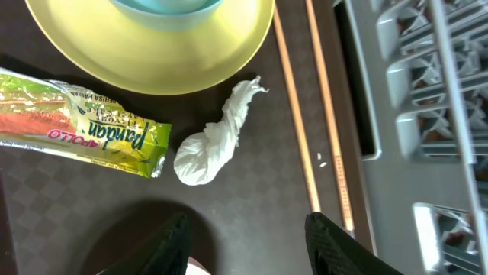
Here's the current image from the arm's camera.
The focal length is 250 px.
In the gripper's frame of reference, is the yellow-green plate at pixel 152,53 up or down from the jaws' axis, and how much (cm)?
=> Up: 4.6 centimetres
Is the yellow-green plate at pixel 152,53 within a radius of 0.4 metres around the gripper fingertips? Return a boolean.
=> True
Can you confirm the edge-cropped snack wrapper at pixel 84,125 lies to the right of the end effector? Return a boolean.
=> False
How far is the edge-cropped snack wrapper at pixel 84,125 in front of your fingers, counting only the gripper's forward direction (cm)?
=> 9.6 centimetres
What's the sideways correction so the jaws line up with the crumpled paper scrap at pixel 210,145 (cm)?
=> Left: 2.7 centimetres
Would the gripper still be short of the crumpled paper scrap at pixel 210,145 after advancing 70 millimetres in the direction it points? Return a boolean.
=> True
